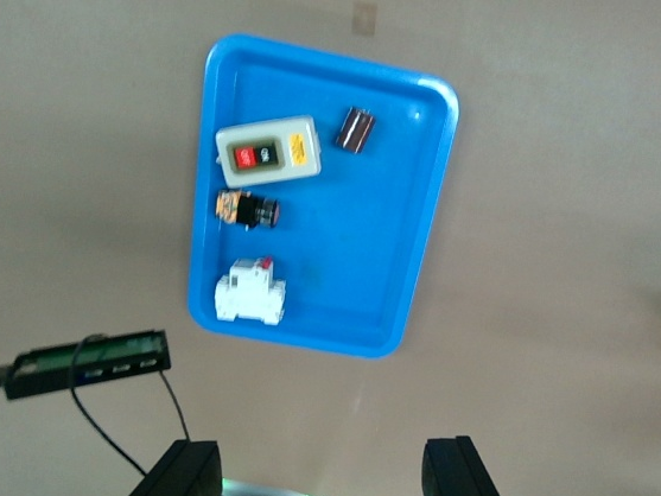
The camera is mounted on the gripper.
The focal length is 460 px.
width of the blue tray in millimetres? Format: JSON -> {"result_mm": 262}
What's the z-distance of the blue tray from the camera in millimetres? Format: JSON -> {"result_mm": 559}
